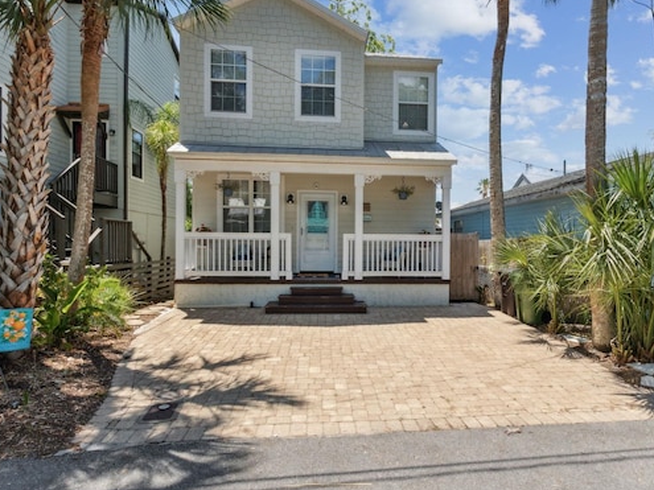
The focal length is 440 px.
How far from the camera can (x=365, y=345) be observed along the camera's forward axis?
22.8ft

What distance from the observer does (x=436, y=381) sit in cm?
526

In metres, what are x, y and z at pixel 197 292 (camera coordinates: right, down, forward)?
(-2.90, 1.07, 10.28)

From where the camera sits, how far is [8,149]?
19.4 ft

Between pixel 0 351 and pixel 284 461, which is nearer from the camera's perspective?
pixel 284 461

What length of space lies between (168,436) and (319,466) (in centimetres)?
140

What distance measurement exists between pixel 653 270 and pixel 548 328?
9.65ft

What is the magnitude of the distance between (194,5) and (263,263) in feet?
18.0

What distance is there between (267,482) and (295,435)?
0.73 m

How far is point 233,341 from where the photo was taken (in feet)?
23.7

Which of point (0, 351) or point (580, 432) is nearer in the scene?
point (580, 432)

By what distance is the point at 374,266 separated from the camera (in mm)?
10600

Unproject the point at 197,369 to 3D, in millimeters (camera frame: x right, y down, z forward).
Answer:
(-1643, 1588, 5849)

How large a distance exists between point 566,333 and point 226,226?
27.4 feet

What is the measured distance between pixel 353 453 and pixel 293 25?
10720 millimetres

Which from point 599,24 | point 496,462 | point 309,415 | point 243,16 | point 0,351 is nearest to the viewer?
point 496,462

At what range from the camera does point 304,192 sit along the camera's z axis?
11975 millimetres

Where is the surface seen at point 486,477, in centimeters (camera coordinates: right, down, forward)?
(118, 171, 320)

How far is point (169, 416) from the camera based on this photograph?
4368 millimetres

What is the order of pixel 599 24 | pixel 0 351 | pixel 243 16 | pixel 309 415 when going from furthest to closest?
pixel 243 16
pixel 599 24
pixel 0 351
pixel 309 415

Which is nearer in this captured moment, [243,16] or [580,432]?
[580,432]

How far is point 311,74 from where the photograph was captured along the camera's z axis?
1147 cm

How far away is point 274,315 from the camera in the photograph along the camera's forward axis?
9.38m
